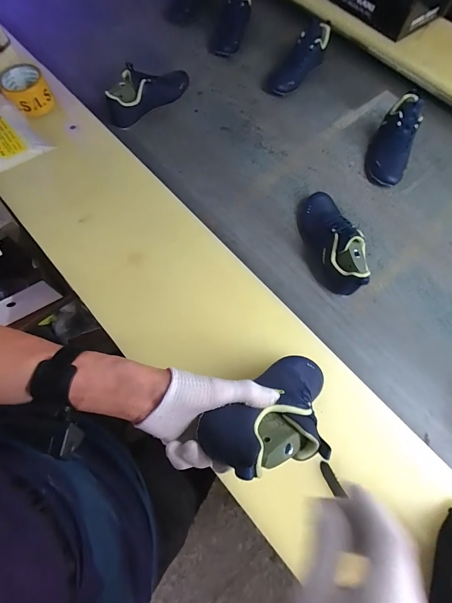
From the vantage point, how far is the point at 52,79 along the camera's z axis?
2.108ft

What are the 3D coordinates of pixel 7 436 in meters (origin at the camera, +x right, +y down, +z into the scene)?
(-0.252, 0.156, 0.350)

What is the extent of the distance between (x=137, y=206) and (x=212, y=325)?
0.273m

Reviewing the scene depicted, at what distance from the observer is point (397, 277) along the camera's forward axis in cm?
65.0

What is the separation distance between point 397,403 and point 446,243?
392 mm

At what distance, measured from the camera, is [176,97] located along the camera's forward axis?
2.574 ft

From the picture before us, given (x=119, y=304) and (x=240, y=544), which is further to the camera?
(x=240, y=544)

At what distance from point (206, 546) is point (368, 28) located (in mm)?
1754

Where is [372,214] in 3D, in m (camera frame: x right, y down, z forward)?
(0.349, -0.207, 0.720)

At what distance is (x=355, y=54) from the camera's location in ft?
3.541

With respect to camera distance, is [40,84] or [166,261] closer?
[166,261]

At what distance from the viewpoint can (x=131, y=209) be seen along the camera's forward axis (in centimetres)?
58.8

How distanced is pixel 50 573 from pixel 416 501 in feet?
1.523

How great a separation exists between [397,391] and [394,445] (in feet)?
0.419

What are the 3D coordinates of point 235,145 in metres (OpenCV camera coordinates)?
(0.024, -0.385, 0.747)

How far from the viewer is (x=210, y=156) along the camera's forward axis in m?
0.726

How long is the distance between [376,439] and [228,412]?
0.948 feet

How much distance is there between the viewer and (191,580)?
3.222 feet

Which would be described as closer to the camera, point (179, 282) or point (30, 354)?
point (30, 354)

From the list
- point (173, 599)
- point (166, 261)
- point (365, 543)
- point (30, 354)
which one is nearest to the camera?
point (365, 543)

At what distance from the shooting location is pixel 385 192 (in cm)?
74.7

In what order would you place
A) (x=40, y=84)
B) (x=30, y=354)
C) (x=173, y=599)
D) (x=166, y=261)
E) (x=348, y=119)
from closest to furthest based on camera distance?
(x=30, y=354), (x=166, y=261), (x=40, y=84), (x=348, y=119), (x=173, y=599)

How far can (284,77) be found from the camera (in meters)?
0.887
